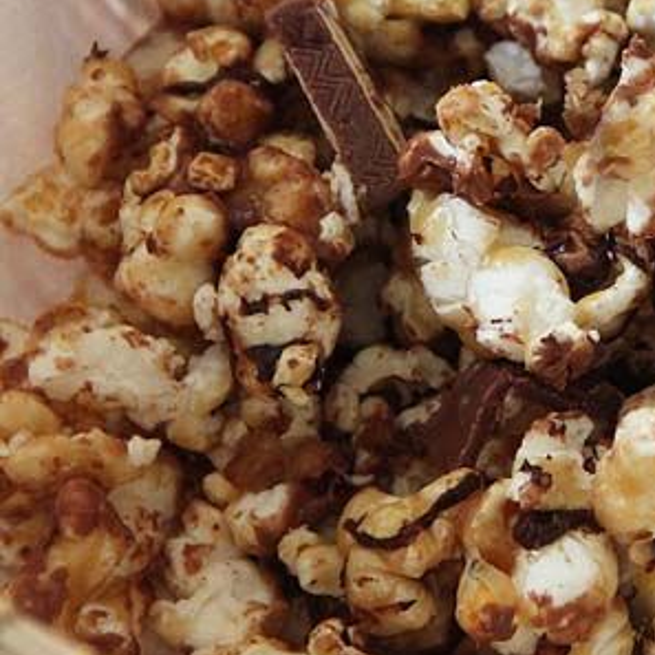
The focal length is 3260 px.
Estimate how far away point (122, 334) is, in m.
0.42
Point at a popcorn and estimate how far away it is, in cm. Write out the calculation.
Position in the image: (514, 290)
Endpoints: (411, 223), (605, 338)
Size in the image = √((605 − 411)² + (338 − 223)²) = 226 px
Physical size ≈ 2.9 cm
Depth = focal length × physical size ÷ size in the image = 3260 × 2.9 ÷ 226 = 41.8 cm
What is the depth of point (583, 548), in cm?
40.3
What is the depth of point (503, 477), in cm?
41.9
